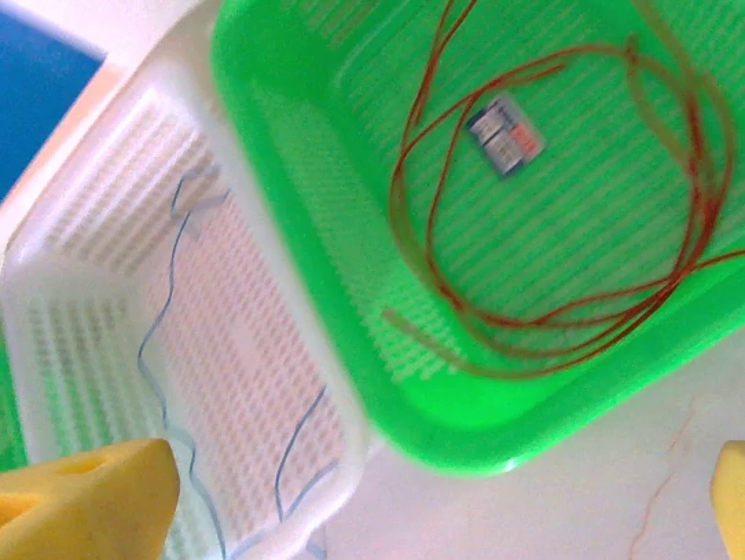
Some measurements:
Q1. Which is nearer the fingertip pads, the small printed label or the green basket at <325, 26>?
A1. The answer is the small printed label.

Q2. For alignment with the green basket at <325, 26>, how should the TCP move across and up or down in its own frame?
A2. It's 92 mm left and 57 mm up.

